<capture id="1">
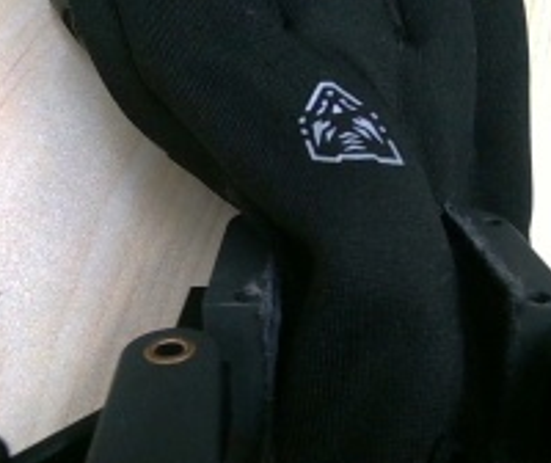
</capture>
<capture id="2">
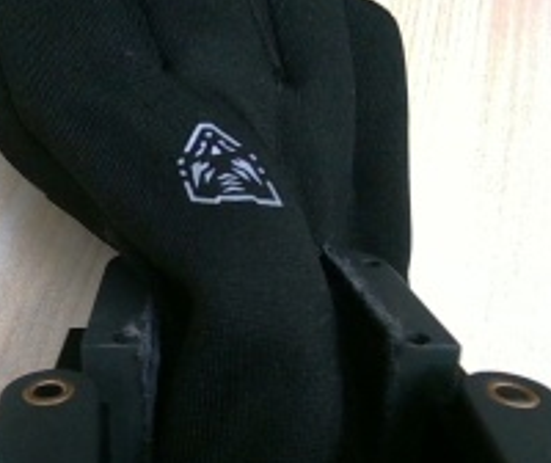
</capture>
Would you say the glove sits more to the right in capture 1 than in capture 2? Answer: yes
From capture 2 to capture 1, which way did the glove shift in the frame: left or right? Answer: right
